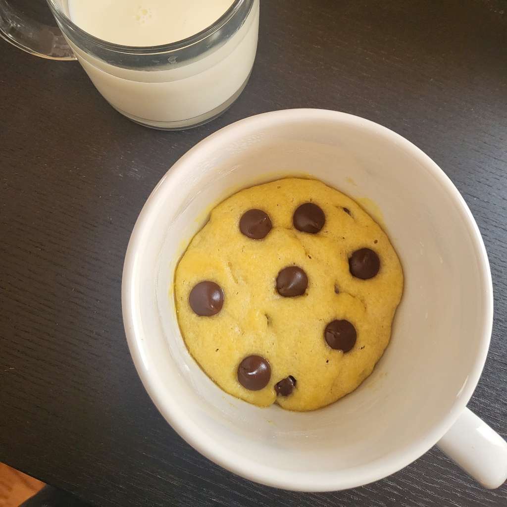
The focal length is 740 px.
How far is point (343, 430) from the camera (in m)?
0.203
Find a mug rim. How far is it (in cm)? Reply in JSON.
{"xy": [194, 428], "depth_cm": 18.4}
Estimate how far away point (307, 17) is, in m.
0.249
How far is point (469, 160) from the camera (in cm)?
24.4
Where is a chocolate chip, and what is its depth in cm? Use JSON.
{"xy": [206, 298], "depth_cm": 21.2}
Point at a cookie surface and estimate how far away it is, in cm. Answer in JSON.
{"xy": [294, 312], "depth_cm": 21.5}
